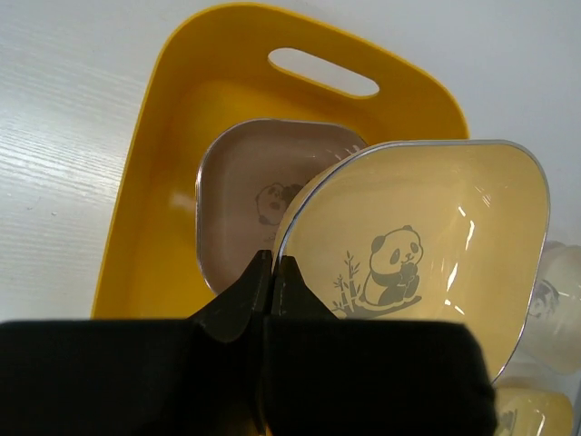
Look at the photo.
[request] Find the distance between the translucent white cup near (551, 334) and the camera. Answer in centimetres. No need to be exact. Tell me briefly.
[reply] Estimated at 46 cm.
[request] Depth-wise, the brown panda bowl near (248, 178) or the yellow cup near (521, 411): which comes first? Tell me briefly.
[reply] The brown panda bowl is nearer.
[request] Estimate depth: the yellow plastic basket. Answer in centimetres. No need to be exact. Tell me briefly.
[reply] Approximately 26 cm.
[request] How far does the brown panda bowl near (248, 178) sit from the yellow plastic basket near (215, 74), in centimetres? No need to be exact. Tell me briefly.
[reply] 8 cm
